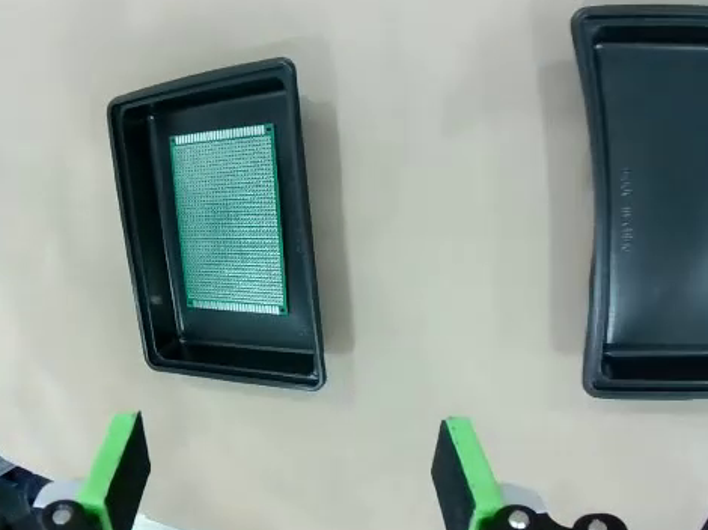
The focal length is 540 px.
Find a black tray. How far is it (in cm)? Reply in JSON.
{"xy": [201, 342], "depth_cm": 37.9}
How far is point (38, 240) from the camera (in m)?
0.440
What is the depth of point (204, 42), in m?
0.325
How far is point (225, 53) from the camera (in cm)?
32.0
